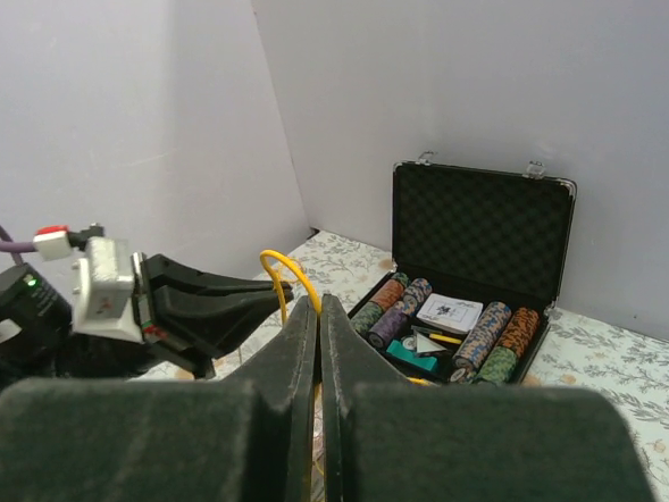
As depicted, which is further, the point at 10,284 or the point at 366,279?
the point at 366,279

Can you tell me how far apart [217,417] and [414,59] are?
0.788m

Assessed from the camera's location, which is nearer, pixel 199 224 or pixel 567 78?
pixel 567 78

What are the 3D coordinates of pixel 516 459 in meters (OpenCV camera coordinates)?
(0.013, 0.014, 0.031)

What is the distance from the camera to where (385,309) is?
78.3cm

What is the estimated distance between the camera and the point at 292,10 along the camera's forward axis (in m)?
0.849

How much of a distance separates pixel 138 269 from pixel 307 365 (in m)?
0.277

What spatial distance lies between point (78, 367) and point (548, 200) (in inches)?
24.72

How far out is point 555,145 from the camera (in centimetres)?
65.4

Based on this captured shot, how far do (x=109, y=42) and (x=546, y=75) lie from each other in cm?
68.5

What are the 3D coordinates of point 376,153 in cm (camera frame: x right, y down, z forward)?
(8.4, -19.4, 89.5)

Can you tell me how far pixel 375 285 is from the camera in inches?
33.20

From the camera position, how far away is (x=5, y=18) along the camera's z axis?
0.623 m

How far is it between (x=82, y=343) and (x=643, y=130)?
2.195 feet

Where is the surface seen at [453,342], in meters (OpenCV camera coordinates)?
(0.186, 0.143, 0.702)

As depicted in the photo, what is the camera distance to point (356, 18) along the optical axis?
0.767 metres

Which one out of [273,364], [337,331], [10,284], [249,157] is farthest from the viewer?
[249,157]

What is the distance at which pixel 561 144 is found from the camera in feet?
2.121

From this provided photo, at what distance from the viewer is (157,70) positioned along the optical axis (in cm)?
79.5

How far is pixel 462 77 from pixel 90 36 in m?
0.601

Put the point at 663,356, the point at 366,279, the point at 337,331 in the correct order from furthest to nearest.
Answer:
the point at 366,279, the point at 663,356, the point at 337,331

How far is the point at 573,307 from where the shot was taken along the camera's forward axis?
75.9cm

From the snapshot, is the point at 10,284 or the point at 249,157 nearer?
the point at 10,284
